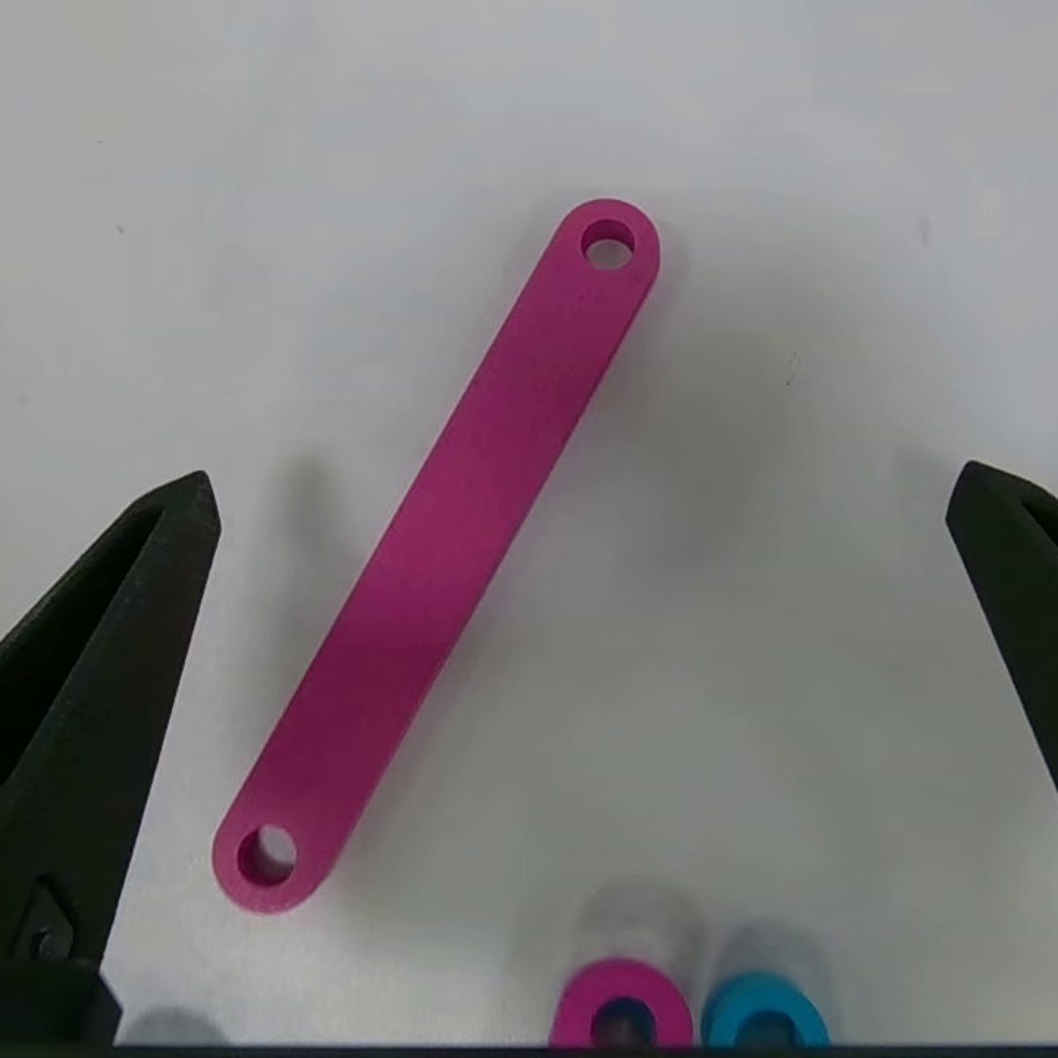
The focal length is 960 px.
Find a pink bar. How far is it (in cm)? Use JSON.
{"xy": [309, 783], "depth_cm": 14.5}
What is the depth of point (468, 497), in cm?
15.2
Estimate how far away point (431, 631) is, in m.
0.149
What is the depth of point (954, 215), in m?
0.167
